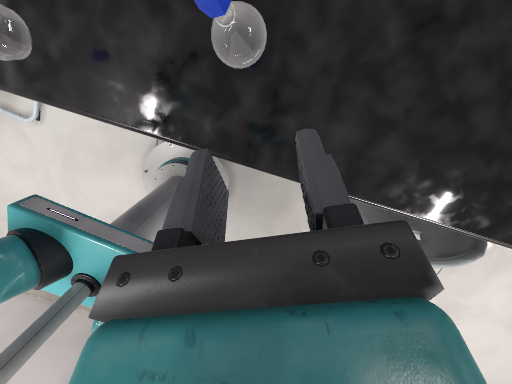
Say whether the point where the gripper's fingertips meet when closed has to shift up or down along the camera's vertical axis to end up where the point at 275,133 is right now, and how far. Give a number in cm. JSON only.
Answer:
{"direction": "up", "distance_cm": 8.5}

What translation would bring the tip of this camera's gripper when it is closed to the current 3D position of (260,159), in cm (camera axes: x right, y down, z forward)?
(0.7, -4.3, 26.9)

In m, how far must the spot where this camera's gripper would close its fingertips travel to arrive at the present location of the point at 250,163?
0.277

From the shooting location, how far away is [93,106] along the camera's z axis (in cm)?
38.6

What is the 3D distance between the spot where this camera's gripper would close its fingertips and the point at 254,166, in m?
0.278

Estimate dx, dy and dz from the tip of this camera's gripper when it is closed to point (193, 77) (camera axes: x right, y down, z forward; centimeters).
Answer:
(-10.1, -16.8, 22.5)

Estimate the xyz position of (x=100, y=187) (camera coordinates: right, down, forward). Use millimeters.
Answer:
(-1042, -30, 1486)

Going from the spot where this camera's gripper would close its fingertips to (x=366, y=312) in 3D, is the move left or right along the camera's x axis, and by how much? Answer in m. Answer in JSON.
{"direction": "right", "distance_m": 0.024}

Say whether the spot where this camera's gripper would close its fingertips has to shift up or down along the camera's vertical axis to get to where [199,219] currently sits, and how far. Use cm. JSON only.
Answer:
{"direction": "down", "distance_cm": 2.7}

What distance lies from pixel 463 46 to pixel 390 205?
10.05 inches

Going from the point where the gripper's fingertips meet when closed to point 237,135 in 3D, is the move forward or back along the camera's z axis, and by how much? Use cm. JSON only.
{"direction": "forward", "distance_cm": 25.6}

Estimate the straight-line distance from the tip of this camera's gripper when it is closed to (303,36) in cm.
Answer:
29.3

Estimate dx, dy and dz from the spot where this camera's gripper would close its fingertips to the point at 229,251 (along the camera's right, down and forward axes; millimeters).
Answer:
(-9, 34, -62)

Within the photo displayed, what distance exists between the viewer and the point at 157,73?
0.357 m

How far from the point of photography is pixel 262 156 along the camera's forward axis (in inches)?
15.65

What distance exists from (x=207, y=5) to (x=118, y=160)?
1491 millimetres

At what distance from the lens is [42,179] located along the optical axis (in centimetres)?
149.7

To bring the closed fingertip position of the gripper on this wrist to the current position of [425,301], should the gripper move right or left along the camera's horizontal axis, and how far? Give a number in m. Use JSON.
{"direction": "right", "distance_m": 0.038}

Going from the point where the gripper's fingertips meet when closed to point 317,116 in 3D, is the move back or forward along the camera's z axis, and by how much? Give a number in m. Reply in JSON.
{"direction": "forward", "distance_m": 0.233}

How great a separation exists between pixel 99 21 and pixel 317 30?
0.326 meters
